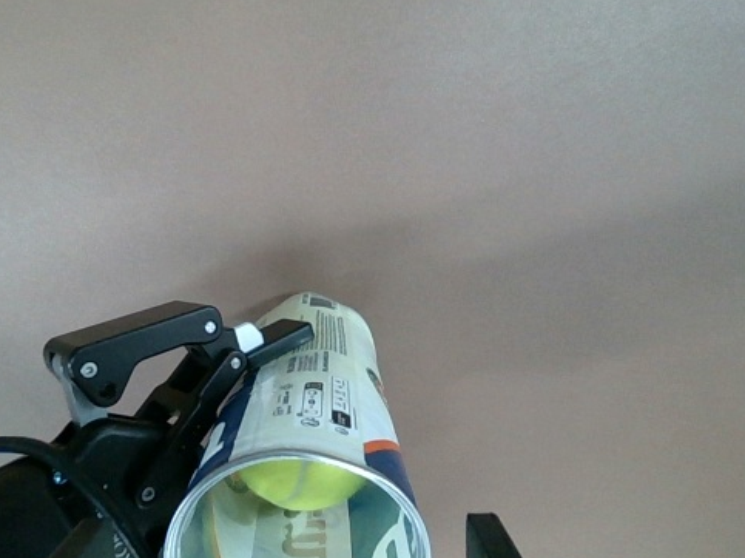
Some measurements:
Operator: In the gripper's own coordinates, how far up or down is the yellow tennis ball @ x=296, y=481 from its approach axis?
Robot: Shift 0.022 m down.
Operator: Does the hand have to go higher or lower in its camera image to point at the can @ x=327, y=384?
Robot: Looks like up.
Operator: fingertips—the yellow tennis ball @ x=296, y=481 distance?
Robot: My estimate: 0.087 m.
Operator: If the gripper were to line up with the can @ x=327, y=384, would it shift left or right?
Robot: Should be right.
